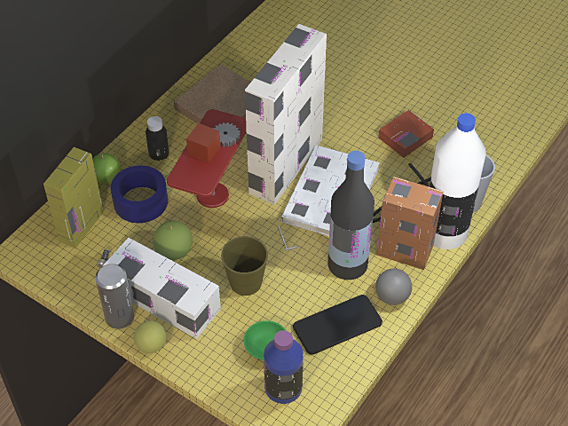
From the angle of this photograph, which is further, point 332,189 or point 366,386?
point 332,189

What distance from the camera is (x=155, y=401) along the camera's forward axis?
9.306ft

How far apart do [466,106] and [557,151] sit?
1.230 metres

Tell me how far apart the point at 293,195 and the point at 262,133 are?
186 mm

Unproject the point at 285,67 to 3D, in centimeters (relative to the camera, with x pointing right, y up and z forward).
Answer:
(0.2, 26.4, 192.6)

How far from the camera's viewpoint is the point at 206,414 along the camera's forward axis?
2812mm

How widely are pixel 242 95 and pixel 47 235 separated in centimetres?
51.3

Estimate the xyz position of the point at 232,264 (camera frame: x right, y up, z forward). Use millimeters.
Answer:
(-96, -94, 1969)

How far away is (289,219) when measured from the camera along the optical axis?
2061mm

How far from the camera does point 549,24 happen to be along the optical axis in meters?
2.434

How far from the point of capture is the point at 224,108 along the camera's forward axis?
223.1 centimetres

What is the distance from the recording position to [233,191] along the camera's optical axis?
2122 mm

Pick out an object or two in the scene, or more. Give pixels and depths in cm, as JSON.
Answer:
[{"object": "can", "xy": [114, 295], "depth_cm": 183.4}]

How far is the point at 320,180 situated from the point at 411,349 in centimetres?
97.3

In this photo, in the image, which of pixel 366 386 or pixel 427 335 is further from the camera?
pixel 427 335

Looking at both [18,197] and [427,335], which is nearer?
[18,197]

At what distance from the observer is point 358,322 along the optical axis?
1.918m

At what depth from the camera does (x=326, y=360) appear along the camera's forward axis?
6.161 feet
